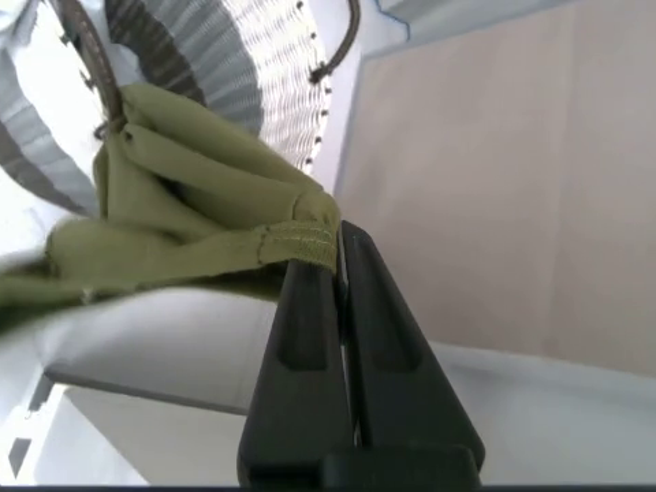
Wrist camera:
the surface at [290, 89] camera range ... 0.617 meters
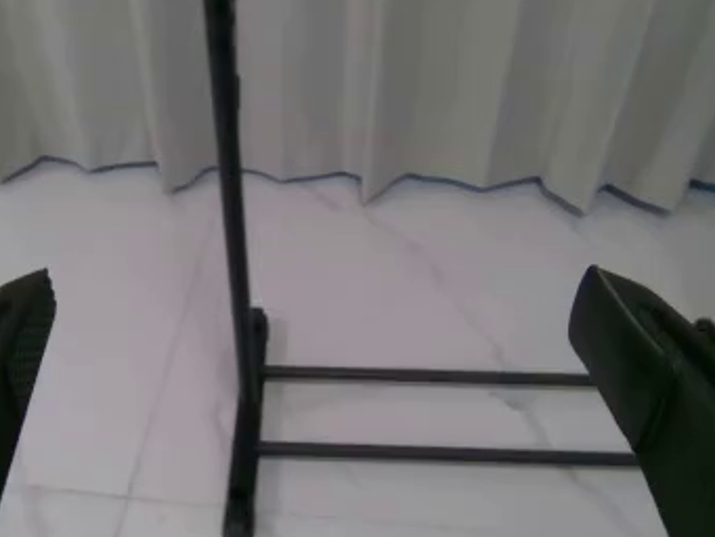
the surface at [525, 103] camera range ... 1.383 meters
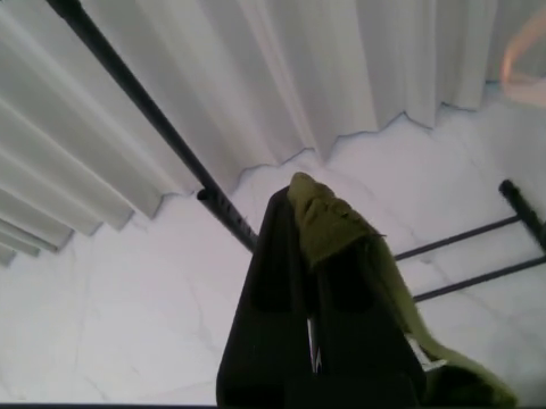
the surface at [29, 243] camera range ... 1.632 meters
